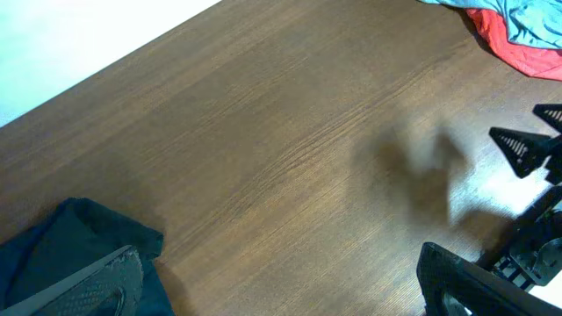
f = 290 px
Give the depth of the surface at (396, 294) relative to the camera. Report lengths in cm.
Along the camera's viewing axis, the surface at (396, 294) is 46.3 cm out.
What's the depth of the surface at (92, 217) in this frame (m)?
Along the camera's viewing axis, the surface at (92, 217) is 0.443 m out.
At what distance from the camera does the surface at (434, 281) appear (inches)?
In camera coordinates, the surface at (434, 281) has a depth of 3.4 in.
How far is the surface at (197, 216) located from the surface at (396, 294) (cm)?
The straight-line distance between the surface at (197, 216) and the surface at (396, 294) is 35.9 cm.
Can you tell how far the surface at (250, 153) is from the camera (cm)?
The surface at (250, 153) lies at roughly 53.4 cm from the camera.
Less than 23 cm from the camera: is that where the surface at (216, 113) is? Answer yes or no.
No.
